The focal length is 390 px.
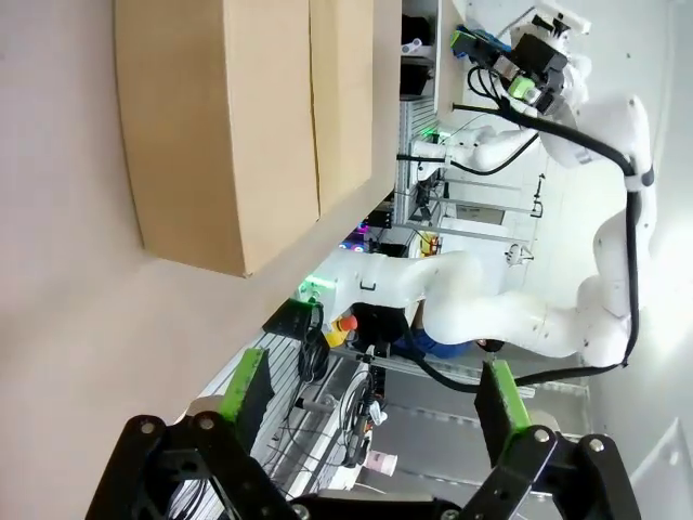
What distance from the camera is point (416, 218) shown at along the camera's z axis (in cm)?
206.1

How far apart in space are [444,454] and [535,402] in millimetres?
1083

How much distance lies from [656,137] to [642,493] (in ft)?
8.814

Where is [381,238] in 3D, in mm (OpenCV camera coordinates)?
(201, -156, 2248)

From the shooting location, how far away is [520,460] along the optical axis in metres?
0.083

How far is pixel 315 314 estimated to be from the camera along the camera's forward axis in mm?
797

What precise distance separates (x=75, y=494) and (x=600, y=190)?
3432 mm

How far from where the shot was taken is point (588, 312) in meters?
0.657

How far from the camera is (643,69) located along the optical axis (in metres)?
2.174

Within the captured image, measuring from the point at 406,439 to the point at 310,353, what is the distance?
2639mm

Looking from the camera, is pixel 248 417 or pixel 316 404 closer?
pixel 248 417

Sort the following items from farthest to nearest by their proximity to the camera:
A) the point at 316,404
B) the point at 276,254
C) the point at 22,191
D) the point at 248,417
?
the point at 316,404 → the point at 276,254 → the point at 22,191 → the point at 248,417

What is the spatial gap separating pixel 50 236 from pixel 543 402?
4.001 meters

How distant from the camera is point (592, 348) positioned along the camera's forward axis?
2.089 ft

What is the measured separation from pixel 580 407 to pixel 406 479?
1.857m

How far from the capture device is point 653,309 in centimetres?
233.0

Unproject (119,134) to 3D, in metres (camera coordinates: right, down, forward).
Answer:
(-0.161, -0.093, 0.236)

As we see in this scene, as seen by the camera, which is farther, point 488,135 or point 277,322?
point 488,135

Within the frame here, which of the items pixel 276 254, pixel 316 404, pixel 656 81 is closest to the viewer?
pixel 276 254

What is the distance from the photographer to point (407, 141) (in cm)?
170.9

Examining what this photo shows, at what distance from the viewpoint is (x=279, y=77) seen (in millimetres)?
240

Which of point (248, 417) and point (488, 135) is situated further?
point (488, 135)

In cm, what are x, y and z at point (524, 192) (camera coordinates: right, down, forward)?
(141.6, -58.7, 287.7)
